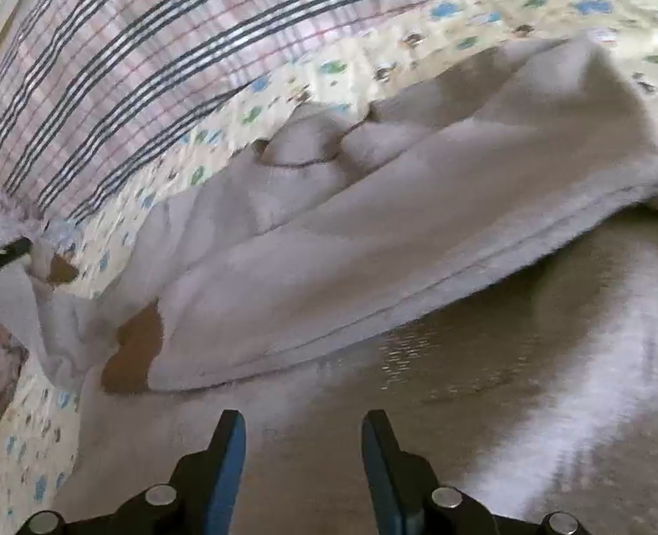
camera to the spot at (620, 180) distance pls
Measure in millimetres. around 120 millimetres
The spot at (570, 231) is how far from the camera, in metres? around 0.132 metres
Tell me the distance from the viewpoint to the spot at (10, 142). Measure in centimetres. around 50.4 centimetres
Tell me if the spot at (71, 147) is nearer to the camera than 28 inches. yep
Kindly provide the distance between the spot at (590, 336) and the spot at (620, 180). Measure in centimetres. around 6.1 centimetres
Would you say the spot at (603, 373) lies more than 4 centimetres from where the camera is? yep
